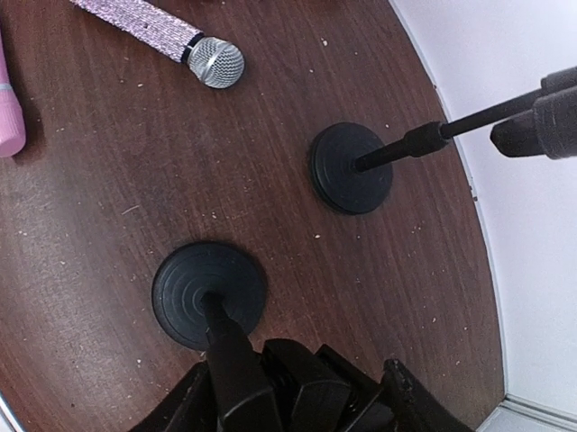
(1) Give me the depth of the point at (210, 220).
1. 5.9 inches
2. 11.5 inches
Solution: 2. 11.5 inches
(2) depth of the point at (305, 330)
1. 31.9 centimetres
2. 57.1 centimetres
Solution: 1. 31.9 centimetres
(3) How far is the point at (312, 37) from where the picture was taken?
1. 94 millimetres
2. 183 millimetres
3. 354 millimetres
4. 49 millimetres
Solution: 3. 354 millimetres
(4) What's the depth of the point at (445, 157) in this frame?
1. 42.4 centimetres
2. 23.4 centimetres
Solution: 1. 42.4 centimetres
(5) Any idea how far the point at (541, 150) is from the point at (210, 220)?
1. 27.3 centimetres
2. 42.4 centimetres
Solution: 1. 27.3 centimetres
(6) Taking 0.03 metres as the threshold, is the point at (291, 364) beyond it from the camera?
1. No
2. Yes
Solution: 2. Yes
